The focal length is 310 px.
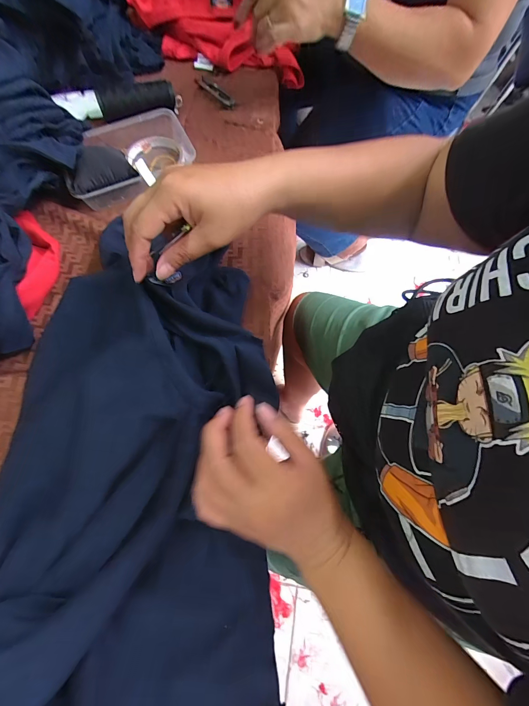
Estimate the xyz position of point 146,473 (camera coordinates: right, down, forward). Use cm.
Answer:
(-10.0, 10.1, 25.9)

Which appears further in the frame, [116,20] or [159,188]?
[116,20]

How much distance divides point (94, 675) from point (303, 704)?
845 millimetres

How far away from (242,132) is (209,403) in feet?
1.477

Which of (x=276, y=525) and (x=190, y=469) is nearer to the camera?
(x=276, y=525)

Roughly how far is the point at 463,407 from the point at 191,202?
0.783 ft

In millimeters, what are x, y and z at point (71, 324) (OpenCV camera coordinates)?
(-200, -29, 318)

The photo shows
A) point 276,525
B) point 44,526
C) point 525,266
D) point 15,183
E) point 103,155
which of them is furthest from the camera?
point 103,155

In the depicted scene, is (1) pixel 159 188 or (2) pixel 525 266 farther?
(1) pixel 159 188

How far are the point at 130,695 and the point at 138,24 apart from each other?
0.915 m

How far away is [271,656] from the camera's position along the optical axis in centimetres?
25.5

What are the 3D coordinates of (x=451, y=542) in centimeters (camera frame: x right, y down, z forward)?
(11.8, 11.9, 19.3)

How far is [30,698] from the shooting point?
0.705 ft

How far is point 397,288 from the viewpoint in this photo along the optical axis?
3.903ft

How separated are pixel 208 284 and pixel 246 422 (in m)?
0.205

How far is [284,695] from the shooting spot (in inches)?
29.50

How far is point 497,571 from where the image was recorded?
0.534 feet

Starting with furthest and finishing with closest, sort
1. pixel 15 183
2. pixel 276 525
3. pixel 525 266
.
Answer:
pixel 15 183 > pixel 276 525 > pixel 525 266

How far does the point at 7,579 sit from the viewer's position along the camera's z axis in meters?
0.248

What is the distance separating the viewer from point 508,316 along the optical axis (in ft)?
0.609

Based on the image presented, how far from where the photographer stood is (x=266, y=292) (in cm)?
37.7

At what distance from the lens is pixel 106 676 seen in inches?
8.85

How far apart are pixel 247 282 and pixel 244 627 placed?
0.327 meters
